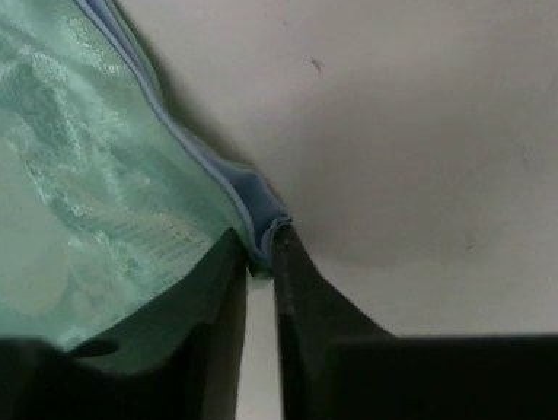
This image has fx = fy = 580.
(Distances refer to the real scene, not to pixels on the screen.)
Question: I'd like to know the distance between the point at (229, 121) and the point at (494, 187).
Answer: about 6.1 cm

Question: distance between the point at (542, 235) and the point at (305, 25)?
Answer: about 6.8 cm

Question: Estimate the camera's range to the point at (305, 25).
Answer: about 11.4 cm

